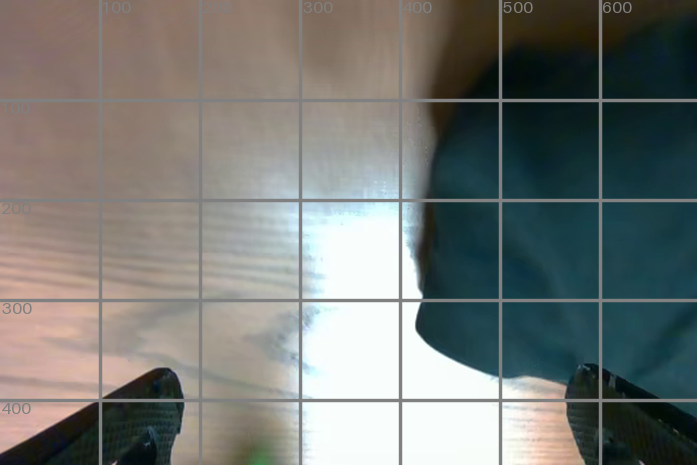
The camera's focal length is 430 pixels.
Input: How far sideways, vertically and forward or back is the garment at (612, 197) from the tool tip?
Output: 9.9 cm right, 0.9 cm up and 9.5 cm forward in the hand's frame.
